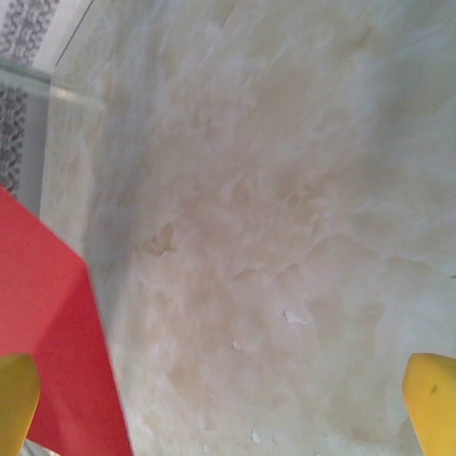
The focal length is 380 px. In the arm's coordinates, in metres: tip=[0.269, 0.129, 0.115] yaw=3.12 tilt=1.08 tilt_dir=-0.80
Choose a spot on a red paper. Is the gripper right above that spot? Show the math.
Red paper: at (10, 256)
Going straight down, the gripper lands at: (420, 349)
Offset right in the image ~ -0.132 m
Offset up in the image ~ 0.043 m
Image right, in the arm's axes = (cos(yaw), sin(yaw)) = (cos(3.12), sin(3.12)) = (-1.000, 0.022)
Image up, in the arm's axes = (-sin(yaw), cos(yaw)) = (-0.022, -1.000)
Move = offset right * image right + offset up * image up = -0.132 * (-1.000, 0.022) + 0.043 * (-0.022, -1.000) = (0.131, -0.046) m
New position = tip + move = (0.269, 0.129) + (0.131, -0.046) = (0.400, 0.083) m
Length of the move = sqrt(0.131**2 + (-0.046)**2) = 0.139 m
Lined up (within 0.02 m)? 0.139 >= 0.02, so no
